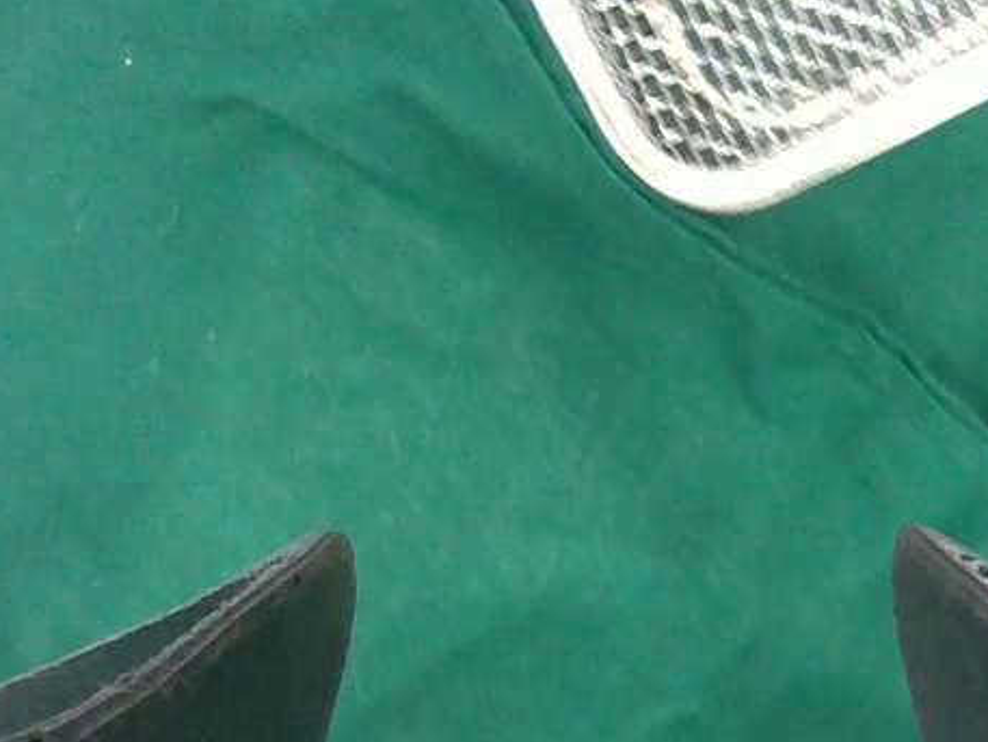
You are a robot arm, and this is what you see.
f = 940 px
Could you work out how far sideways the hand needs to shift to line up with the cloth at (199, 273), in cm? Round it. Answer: Left by 13cm
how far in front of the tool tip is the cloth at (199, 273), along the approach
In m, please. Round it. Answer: ~0.14m
